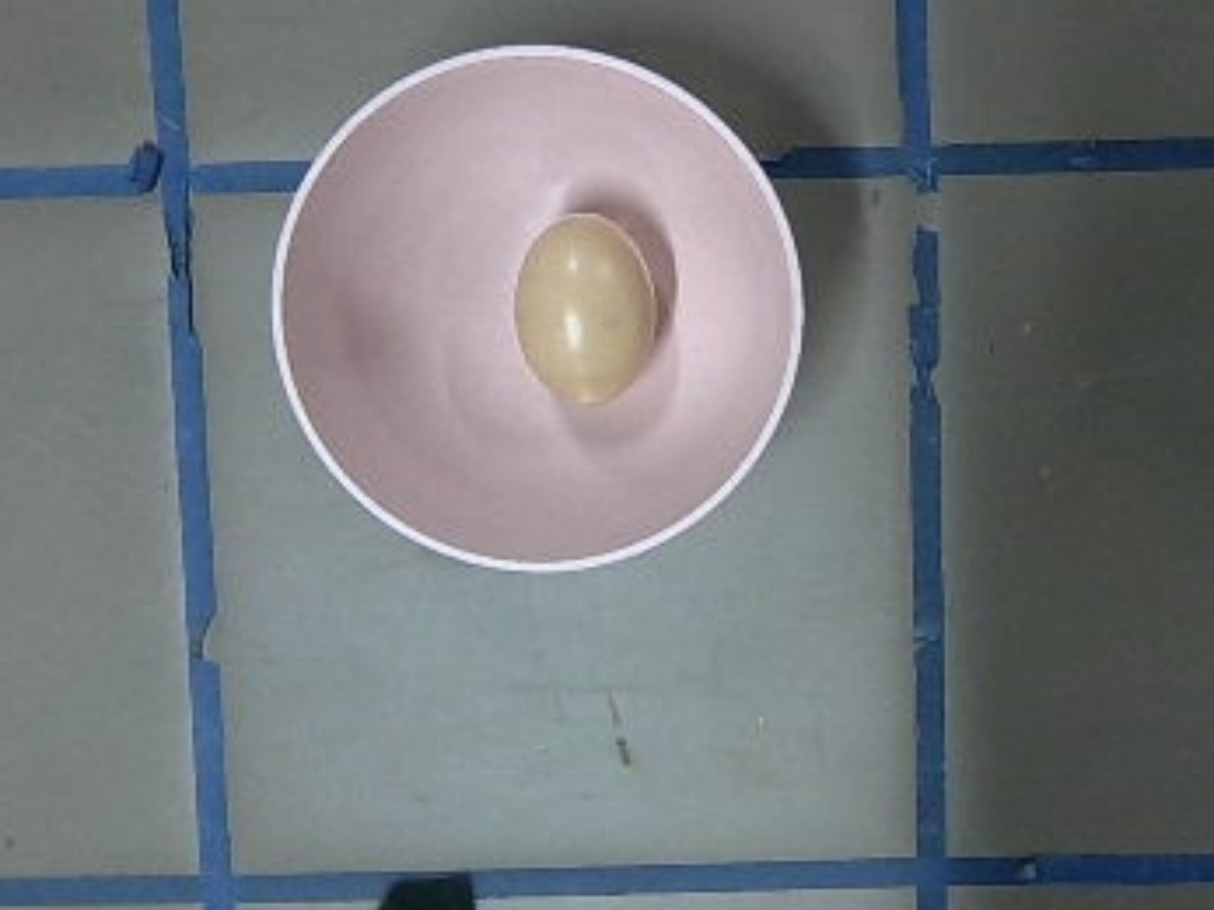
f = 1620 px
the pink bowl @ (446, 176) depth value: 501 mm.
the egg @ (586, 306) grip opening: 42 mm.
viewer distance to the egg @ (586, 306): 484 mm.
